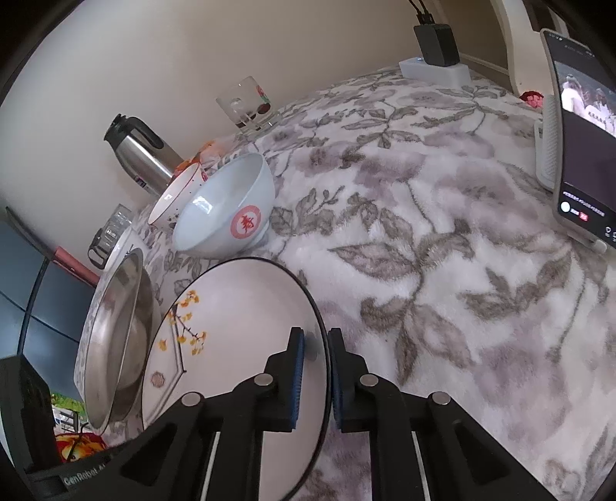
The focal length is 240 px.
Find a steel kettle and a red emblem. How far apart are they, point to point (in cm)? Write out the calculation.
Steel kettle: pixel (144, 155), depth ≈ 41.2 cm
Red emblem: pixel (245, 223), depth ≈ 16.8 cm
Difference across the image ≈ 42.7 cm
Depth difference = 41.2 - 16.8 = 24.4 cm
Distance = √(difference across the image² + depth difference²) = √(42.7² + 24.4²) = 49.2 cm
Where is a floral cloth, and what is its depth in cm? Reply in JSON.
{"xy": [415, 225], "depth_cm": 14.0}
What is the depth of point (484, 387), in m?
0.079
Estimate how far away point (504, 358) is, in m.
0.080
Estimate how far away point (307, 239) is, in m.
0.181
